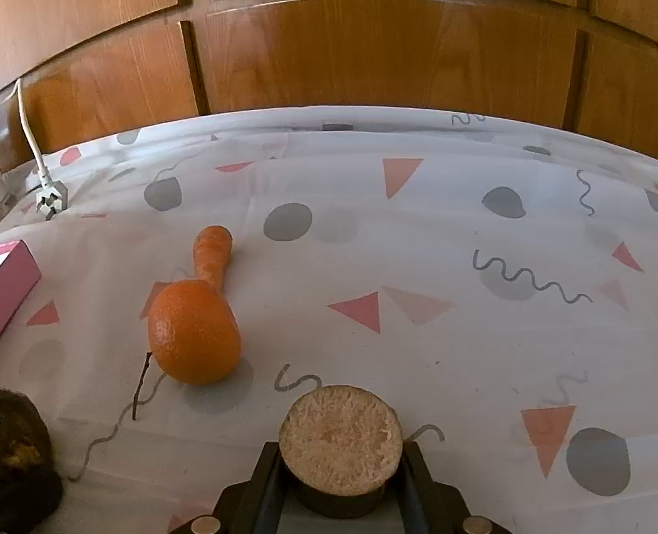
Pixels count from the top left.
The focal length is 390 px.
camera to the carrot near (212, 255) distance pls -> 19.5 centimeters
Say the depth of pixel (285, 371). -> 14.7 centimeters
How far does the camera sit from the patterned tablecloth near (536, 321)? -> 16.0 centimeters
